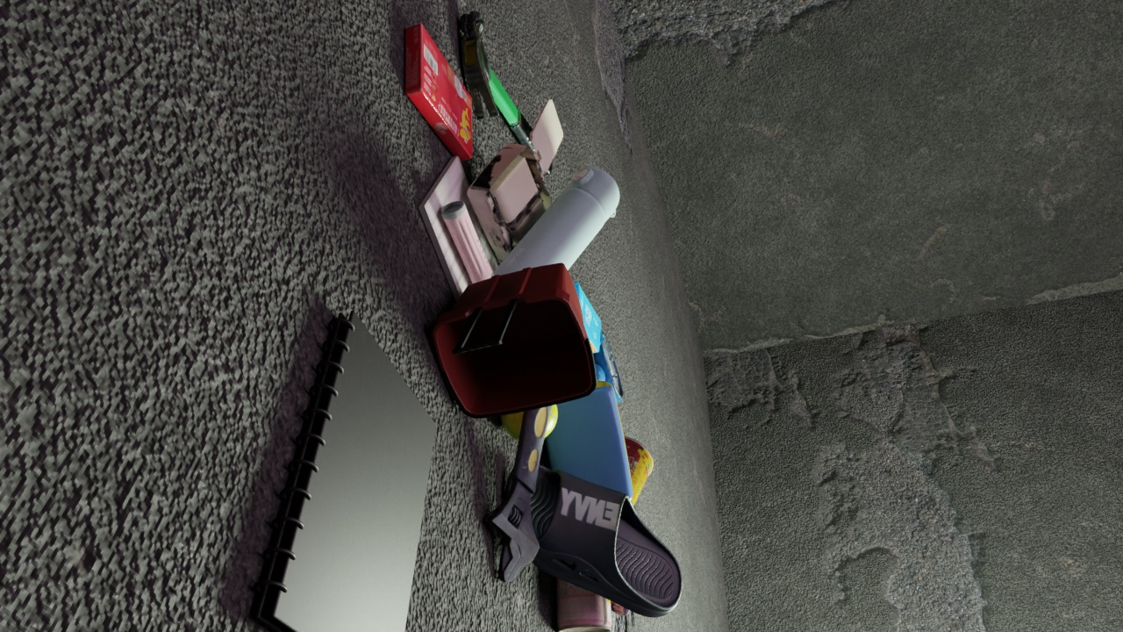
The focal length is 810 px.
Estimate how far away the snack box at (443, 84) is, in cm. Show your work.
Edge pixels: (407, 28), (468, 160)
Physical size ≈ 16.0 cm
Apparent size = √((468 − 407)² + (160 − 28)²) = 145 px
Depth = focal length × physical size / apparent size = 810 × 16.0 / 145 = 89.4 cm
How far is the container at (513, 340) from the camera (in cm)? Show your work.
Edge pixels: (436, 361), (583, 325)
Physical size ≈ 14.5 cm
Apparent size = √((583 − 436)² + (361 − 325)²) = 151 px
Depth = focal length × physical size / apparent size = 810 × 14.5 / 151 = 77.8 cm
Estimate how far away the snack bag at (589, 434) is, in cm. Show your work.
Edge pixels: (608, 384), (608, 488)
Physical size ≈ 14.5 cm
Apparent size = 488 − 384 = 104 px
Depth = focal length × physical size / apparent size = 810 × 14.5 / 104 = 112.9 cm
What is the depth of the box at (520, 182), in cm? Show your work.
Edge pixels: (550, 99), (496, 265)
Physical size ≈ 21.4 cm
Apparent size = √((550 − 496)² + (265 − 99)²) = 175 px
Depth = focal length × physical size / apparent size = 810 × 21.4 / 175 = 99.1 cm
